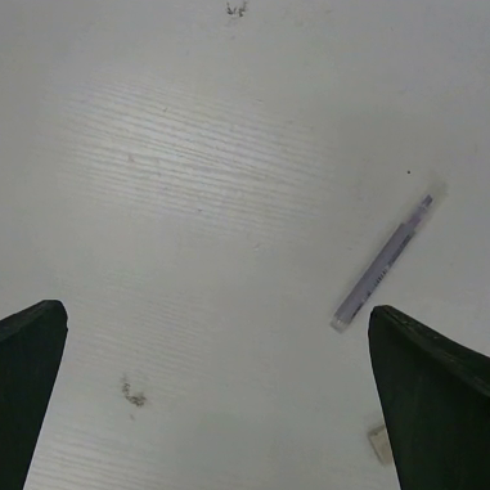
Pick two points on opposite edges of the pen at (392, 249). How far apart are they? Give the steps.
Actual span ≈ 11.0 cm
Edge pixels: (335, 327), (433, 194)
Span in the image = √((433 − 335)² + (327 − 194)²) = 165 px
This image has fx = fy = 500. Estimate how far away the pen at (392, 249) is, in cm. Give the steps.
Distance from the camera = focal length × actual span / span in the image = 500 × 11.0 / 165 = 33.3 cm
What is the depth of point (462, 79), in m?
0.343
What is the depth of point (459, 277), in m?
0.331
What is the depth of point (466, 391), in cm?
8.8
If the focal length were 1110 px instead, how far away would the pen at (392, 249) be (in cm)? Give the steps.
Distance from the camera = focal length × actual span / span in the image = 1110 × 11.0 / 165 = 74.0 cm
